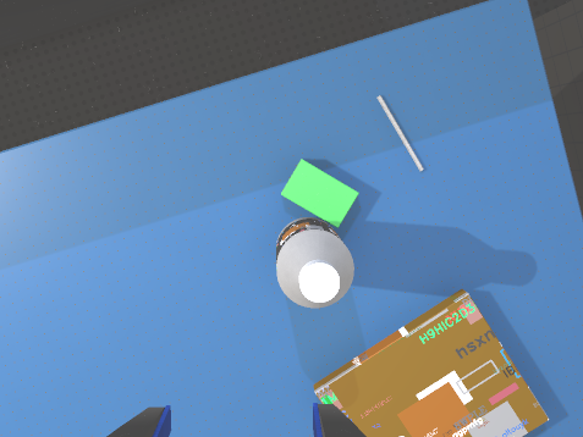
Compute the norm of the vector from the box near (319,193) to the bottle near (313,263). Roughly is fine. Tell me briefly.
About 13 centimeters.
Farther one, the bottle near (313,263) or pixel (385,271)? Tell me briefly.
Farther: pixel (385,271)
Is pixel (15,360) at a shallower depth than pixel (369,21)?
Yes.
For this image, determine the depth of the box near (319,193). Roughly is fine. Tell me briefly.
Roughly 56 centimeters from the viewpoint.
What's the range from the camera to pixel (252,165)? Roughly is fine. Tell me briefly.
Roughly 57 centimeters from the viewpoint.
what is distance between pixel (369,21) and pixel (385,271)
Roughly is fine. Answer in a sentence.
I'd say 94 centimeters.
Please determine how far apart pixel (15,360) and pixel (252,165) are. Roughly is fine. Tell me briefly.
Roughly 31 centimeters in a straight line.
